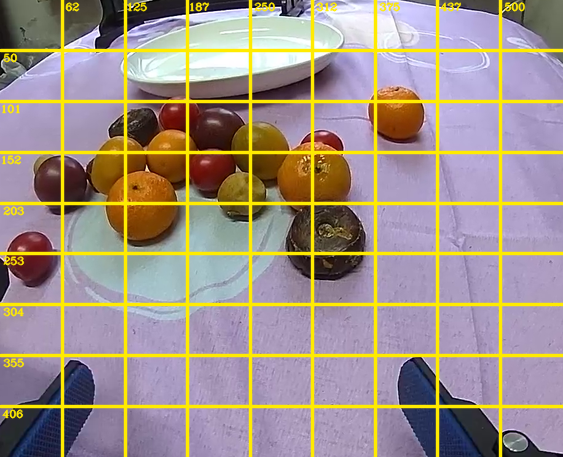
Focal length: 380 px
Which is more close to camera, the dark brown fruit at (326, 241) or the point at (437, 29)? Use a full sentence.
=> Out of the dark brown fruit at (326, 241) and the point at (437, 29), closest to the camera is the dark brown fruit at (326, 241).
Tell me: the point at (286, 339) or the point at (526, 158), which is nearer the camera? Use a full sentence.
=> Between the point at (526, 158) and the point at (286, 339), the nearer to the camera turns out to be the point at (286, 339).
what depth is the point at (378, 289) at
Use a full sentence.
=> The distance from the camera to the point at (378, 289) is 0.187 m.
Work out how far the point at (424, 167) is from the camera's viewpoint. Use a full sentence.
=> As far as I can tell, the point at (424, 167) is 0.259 m from the camera.
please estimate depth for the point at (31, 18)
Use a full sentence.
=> The depth of the point at (31, 18) is 1.214 m.
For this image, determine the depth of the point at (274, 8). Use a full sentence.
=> As far as I can tell, the point at (274, 8) is 0.612 m from the camera.
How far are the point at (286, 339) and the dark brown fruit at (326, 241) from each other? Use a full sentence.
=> A straight line from the point at (286, 339) to the dark brown fruit at (326, 241) would be 0.053 m long.
